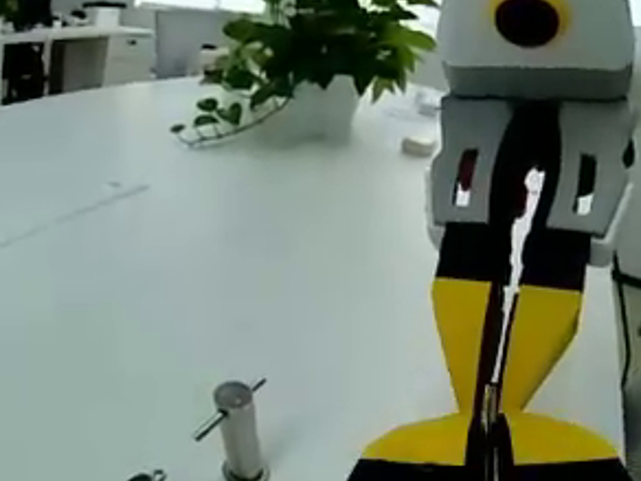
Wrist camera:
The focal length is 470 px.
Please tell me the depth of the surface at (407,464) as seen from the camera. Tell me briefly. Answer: 3.4 inches, roughly.
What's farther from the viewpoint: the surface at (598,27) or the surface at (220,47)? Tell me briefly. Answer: The surface at (220,47).
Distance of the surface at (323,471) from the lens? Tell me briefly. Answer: Roughly 9.7 inches from the viewpoint.
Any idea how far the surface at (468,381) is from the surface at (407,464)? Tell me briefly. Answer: roughly 2.2 inches
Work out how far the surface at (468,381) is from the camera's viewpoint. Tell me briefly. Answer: Somewhere near 5.3 inches.
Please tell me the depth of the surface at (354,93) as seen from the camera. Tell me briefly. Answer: That's 33.4 inches.
